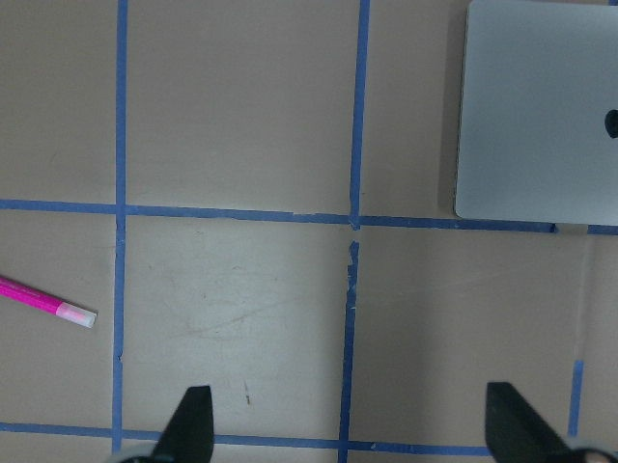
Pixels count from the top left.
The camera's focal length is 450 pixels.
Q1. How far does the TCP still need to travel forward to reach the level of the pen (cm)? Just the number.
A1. 29.3

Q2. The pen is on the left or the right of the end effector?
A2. left

